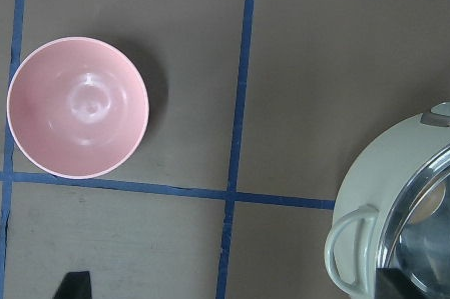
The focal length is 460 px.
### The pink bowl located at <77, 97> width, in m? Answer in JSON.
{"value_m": 0.133}

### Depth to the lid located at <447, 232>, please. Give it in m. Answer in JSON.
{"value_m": 0.455}

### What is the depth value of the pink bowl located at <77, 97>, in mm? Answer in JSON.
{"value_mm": 482}

